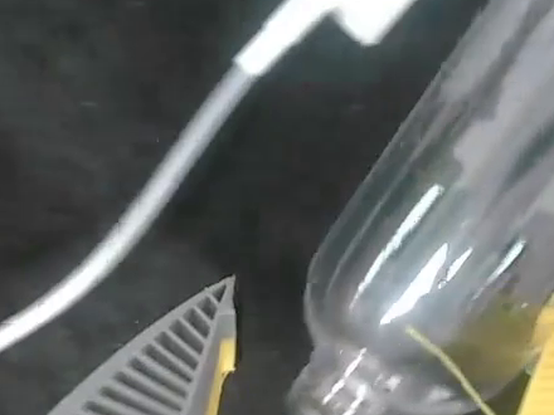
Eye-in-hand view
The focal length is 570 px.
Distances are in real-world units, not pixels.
Operator: What's the straight distance from the spot at (214, 351) over to the spot at (236, 242)?
Robot: 1.2 inches.
Operator: Is the spot at (134, 218) or the spot at (209, 401) the nearer one?
Robot: The spot at (209, 401).
Operator: What is the distance between the spot at (134, 218) and the spot at (398, 112), measured point to point?
Robot: 2.5 inches.
Operator: Please tell me whether the spot at (115, 220) or the spot at (214, 351) is farther from the camera.
Robot: The spot at (115, 220).
Operator: What's the straight distance from the spot at (115, 220) over to the spot at (9, 170)?
Robot: 1.0 inches.
